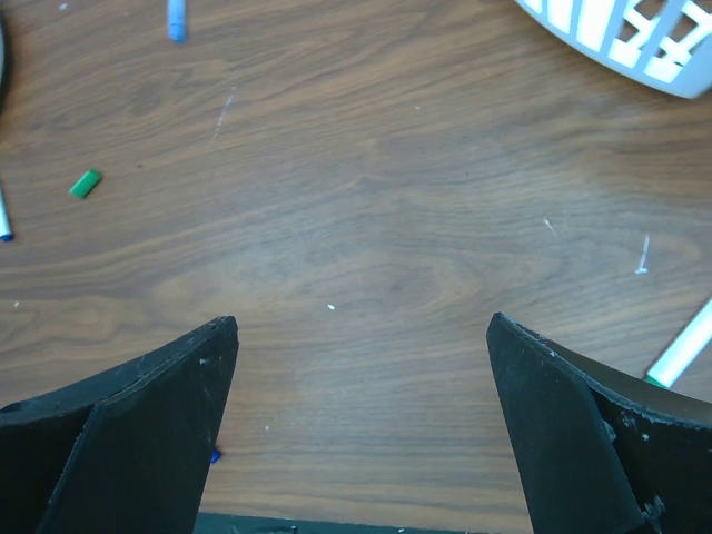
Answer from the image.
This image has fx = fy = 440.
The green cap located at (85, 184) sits 41.3 centimetres from the camera.
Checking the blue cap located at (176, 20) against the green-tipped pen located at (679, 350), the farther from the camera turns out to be the blue cap.
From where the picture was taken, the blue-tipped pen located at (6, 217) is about 45.3 centimetres away.
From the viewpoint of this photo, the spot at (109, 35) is 42.0 centimetres away.
